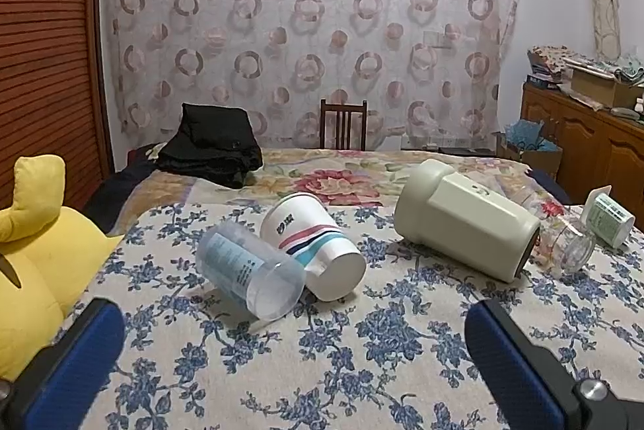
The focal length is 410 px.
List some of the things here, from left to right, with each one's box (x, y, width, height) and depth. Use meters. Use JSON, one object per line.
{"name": "black folded clothing", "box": [157, 104, 105, 84], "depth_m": 1.299}
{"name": "clear plastic cup", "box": [196, 221, 109, 99], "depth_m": 0.302}
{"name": "white paper cup", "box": [260, 193, 106, 108], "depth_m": 0.354}
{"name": "wooden chair", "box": [319, 99, 49, 52], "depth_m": 2.189}
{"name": "cardboard box", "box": [495, 132, 68, 48], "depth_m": 1.755}
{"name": "cardboard box", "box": [571, 66, 72, 43], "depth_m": 1.392}
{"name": "small white green container", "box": [581, 186, 54, 64], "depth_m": 0.388}

